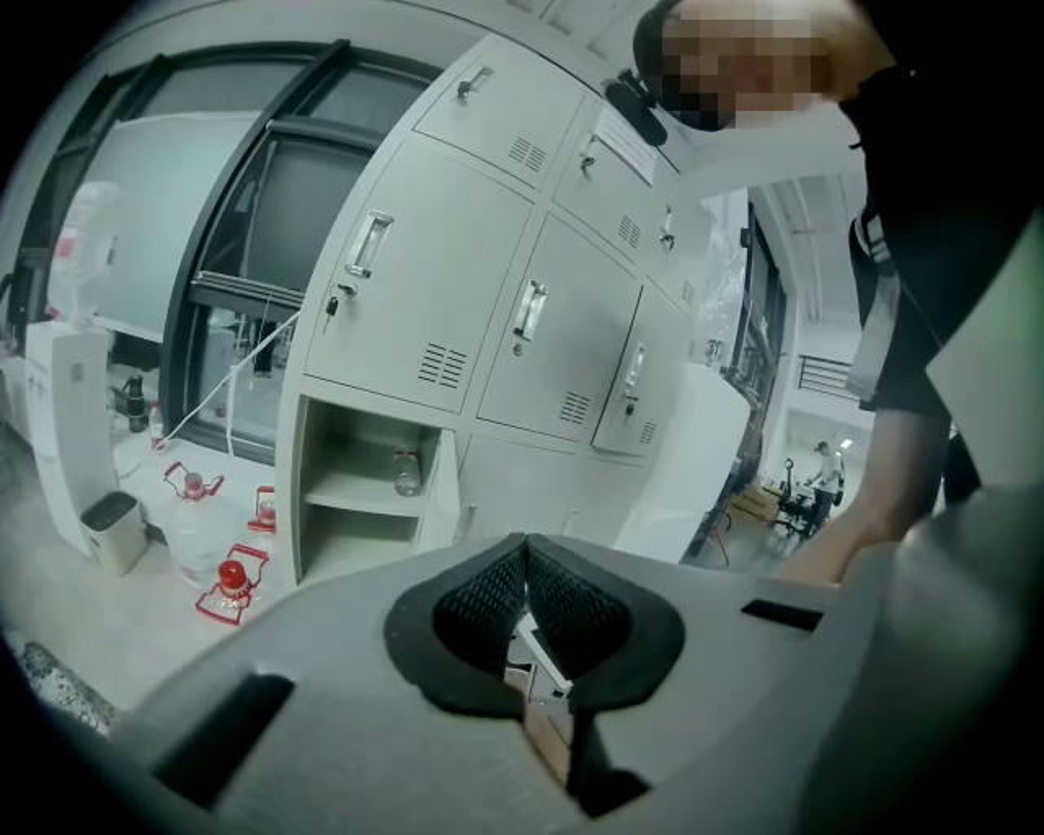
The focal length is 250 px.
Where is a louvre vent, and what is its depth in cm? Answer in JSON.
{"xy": [444, 364], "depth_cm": 39.6}
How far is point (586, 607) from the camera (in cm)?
6.3
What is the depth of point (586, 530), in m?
0.67
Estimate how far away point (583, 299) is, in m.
0.48
